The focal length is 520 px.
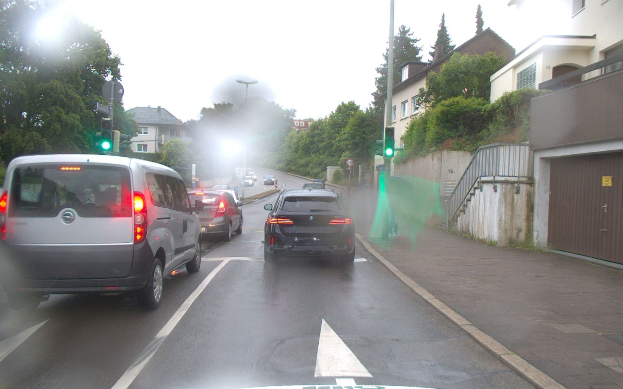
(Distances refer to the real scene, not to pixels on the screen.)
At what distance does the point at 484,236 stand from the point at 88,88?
53.2m

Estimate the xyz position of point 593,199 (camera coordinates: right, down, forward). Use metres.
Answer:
(5.96, 0.16, 11.26)

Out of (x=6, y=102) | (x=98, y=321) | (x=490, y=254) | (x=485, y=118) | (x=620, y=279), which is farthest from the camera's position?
(x=6, y=102)

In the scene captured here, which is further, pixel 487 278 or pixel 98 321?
pixel 487 278

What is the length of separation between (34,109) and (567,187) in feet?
154

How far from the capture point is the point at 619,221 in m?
10.4

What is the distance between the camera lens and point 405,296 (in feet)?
25.1

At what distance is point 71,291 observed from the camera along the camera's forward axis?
18.8 ft

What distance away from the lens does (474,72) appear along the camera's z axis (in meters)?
22.0

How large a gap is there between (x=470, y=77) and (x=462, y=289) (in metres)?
16.3

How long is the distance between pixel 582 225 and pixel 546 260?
5.31ft

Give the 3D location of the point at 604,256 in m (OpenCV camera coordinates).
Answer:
(5.96, 1.29, 10.84)

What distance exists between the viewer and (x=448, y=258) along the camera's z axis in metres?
11.2

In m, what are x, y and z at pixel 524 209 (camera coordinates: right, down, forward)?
(5.29, 0.44, 13.36)

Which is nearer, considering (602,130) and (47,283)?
(47,283)

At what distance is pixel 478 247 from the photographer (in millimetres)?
13139

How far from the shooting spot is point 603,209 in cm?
1101

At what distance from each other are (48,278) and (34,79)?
43.2 m

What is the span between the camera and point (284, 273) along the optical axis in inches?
381

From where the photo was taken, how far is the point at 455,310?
6.54 m

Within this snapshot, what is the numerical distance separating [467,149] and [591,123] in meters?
8.03

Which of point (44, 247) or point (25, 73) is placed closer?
point (44, 247)

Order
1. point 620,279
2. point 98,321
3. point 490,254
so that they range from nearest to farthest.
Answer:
point 98,321, point 620,279, point 490,254
